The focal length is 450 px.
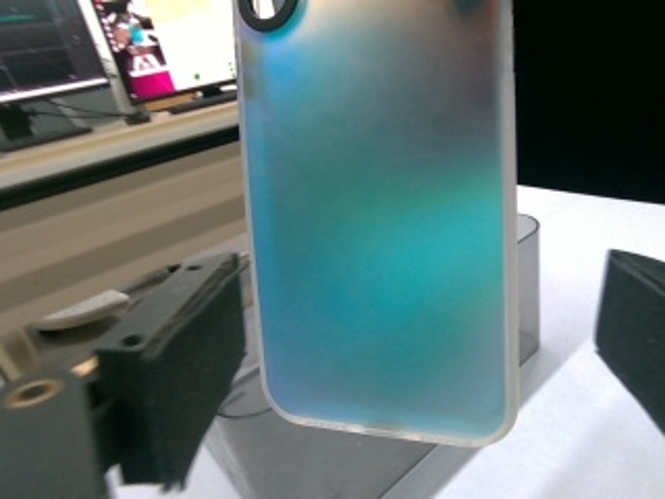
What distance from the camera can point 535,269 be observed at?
28.6cm

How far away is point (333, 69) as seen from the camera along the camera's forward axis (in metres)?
0.094

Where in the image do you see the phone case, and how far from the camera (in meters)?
(379, 219), 0.094 meters

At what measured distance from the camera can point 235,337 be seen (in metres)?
0.113

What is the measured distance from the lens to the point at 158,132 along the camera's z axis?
1.321 metres

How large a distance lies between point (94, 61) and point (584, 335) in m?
1.714

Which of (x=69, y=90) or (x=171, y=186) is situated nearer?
(x=171, y=186)

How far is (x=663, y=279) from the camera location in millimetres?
91

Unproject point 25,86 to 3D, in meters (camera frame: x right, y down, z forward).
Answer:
(-0.947, -0.507, 1.474)

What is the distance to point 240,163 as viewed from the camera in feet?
4.924

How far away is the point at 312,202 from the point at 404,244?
23 mm

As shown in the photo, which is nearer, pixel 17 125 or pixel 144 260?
pixel 144 260

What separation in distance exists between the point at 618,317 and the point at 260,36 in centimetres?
10.5

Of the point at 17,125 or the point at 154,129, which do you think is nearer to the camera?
the point at 154,129

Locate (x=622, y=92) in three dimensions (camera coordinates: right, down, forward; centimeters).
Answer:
(68.9, -37.4, 100.7)

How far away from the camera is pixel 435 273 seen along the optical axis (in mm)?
91

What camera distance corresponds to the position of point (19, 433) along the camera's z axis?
68mm
